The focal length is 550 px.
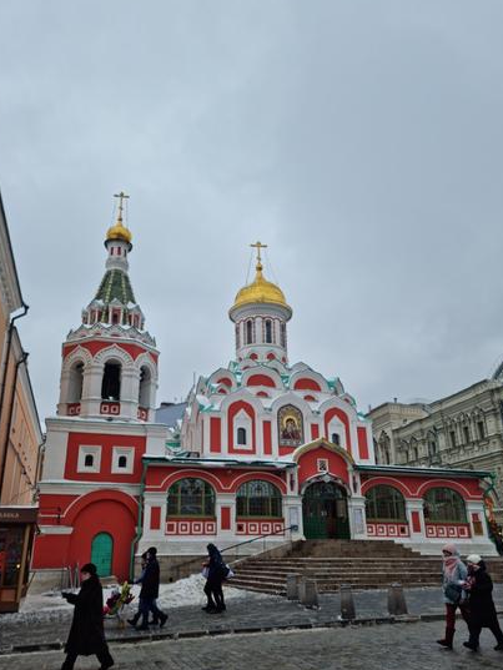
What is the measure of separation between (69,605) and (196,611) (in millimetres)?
3910

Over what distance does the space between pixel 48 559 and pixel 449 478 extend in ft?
59.2

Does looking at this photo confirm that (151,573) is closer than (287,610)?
Yes

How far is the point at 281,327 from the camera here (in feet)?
112

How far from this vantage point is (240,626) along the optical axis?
958cm

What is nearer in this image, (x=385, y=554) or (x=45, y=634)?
(x=45, y=634)

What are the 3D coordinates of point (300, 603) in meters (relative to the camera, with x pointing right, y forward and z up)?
(1.13, 12.66, -6.24)

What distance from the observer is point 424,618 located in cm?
1039

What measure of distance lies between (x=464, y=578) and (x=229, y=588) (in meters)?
11.5

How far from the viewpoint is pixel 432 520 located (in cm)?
2526

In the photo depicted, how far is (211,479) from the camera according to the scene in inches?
893

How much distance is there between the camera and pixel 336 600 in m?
13.5

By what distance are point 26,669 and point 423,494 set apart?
21.8m

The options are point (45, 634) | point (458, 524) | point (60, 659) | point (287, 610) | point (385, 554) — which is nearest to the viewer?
point (60, 659)

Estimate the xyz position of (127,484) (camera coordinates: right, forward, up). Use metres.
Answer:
(-4.96, 21.83, -6.03)

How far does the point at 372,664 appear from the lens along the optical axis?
6730mm

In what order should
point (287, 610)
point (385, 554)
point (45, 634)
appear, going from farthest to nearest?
point (385, 554) → point (287, 610) → point (45, 634)

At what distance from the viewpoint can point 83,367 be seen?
78.6 ft

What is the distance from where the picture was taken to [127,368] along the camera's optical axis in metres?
23.6

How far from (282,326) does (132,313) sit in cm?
1157

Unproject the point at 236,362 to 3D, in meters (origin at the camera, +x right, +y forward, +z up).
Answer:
(-0.90, 32.72, -1.66)

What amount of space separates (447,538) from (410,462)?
2163 cm

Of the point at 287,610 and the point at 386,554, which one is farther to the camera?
the point at 386,554
